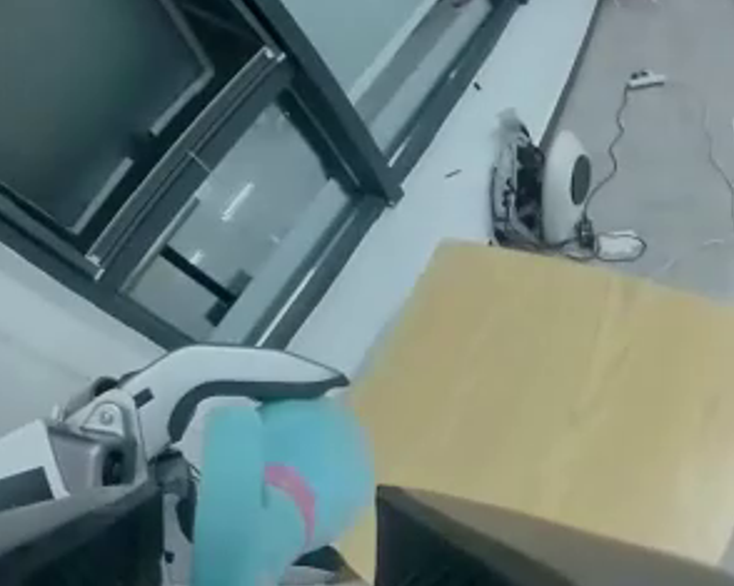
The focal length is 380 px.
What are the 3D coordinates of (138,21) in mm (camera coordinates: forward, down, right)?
(899, -891, -665)

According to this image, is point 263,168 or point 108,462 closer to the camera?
point 108,462

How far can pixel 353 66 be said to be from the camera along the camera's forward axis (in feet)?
4.585

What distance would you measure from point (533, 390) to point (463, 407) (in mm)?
113

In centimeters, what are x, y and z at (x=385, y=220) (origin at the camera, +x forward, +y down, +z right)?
(157.5, -29.8, 8.2)

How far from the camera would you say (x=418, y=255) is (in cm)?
142.2

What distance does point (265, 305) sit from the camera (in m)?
1.504

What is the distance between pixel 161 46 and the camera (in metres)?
1.002

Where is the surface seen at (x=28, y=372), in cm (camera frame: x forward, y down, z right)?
(50.9, 15.1, -62.1)

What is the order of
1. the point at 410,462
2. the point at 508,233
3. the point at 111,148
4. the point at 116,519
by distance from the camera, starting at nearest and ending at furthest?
the point at 116,519 < the point at 410,462 < the point at 111,148 < the point at 508,233

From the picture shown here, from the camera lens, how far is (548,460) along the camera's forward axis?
0.520m

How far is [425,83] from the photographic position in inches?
76.52

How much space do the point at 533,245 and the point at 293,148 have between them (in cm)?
106.2

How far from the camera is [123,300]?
90.2 cm

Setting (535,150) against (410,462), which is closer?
(410,462)

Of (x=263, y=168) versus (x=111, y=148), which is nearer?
(x=111, y=148)

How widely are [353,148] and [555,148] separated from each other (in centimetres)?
75.2

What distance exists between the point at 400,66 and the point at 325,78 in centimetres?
91.7

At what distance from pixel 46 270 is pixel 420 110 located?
5.798 feet

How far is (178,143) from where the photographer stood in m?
0.898

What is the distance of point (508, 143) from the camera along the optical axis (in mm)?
1512

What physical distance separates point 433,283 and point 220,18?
1.062 m

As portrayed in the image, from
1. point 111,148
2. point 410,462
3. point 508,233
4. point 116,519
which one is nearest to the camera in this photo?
point 116,519
